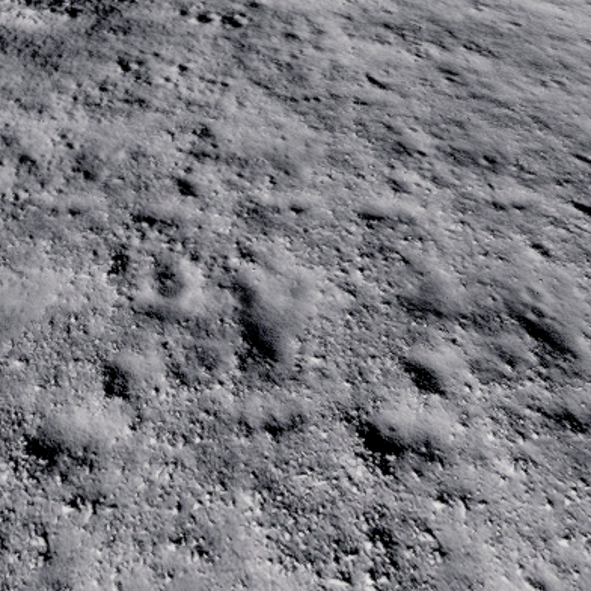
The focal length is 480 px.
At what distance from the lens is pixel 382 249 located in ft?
26.4

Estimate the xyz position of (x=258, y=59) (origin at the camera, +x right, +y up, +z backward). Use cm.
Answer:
(-102, 668, -1302)

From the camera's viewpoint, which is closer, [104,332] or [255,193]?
[104,332]

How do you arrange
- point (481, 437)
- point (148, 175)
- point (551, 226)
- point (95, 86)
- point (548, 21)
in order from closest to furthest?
point (481, 437), point (551, 226), point (148, 175), point (95, 86), point (548, 21)

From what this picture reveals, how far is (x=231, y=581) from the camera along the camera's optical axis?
5.40m

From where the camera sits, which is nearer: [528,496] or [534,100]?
[528,496]

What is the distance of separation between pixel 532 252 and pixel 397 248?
2.27m

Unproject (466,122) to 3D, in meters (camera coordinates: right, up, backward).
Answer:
(3.93, 3.96, -10.27)

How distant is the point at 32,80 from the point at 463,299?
12.6 m

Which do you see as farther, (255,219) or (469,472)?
(255,219)

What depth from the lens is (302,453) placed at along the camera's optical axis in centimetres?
610

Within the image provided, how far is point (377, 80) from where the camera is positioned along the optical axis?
11.8 meters

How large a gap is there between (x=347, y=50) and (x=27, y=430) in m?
11.8

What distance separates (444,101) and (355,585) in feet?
32.6

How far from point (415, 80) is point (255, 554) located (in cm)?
1087

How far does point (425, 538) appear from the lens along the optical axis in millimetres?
5386

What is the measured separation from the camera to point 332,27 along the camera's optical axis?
1416 cm

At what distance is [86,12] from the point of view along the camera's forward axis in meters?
16.1

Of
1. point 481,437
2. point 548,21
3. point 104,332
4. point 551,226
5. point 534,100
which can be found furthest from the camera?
point 548,21

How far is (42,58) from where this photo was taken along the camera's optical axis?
547 inches

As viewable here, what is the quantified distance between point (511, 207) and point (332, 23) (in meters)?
9.70

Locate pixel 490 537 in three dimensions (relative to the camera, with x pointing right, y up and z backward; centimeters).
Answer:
(210, -253, -531)

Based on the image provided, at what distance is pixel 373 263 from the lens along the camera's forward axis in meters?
7.87
